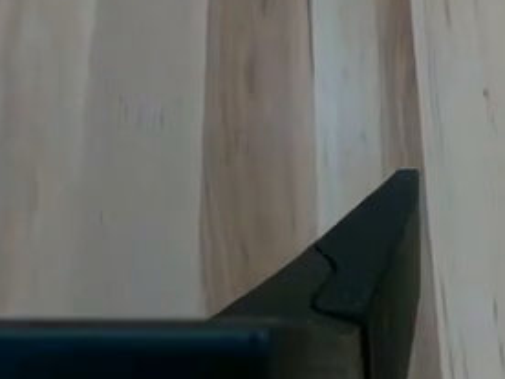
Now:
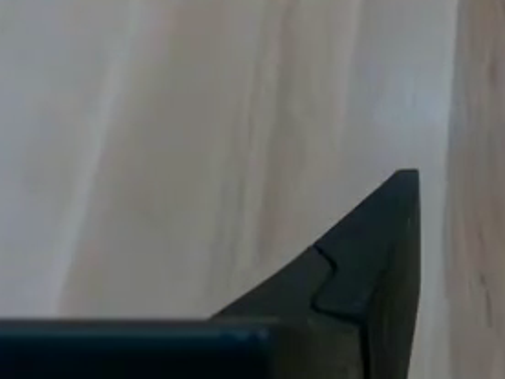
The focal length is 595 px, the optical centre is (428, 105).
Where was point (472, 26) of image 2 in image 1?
[225, 32]
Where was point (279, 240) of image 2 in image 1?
[8, 302]
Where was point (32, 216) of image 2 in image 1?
out of view
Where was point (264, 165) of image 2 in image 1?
out of view
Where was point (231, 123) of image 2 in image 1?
out of view
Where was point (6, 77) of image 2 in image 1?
out of view
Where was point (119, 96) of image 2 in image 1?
out of view
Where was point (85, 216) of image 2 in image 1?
out of view
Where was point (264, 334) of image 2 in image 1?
on the gripper
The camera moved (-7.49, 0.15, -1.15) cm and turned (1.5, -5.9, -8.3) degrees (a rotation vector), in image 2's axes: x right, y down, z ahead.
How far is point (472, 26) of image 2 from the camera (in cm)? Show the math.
Match in image 1: (225, 32)
Lens distortion: small
With the camera's turn undone = (225, 32) rotated by (-1.5, 5.9, 8.3) degrees = (303, 26)
Parallax in x = 303 - 472 = -169 px
Pixels from centre = 303 - 428 = -125 px
Depth = (focal length · move right - pixels from centre · move ahead) / parallax = (595 · (-7.49) - (-125) · (-1.15)) / (-169) = (-4456.55 - 143.75) / (-169) = -4600.3 / (-169) = 27.2 cm
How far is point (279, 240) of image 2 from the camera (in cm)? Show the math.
Match in image 1: (8, 302)
Lens distortion: too large to triangulate
Depth ≈ 22.7 cm
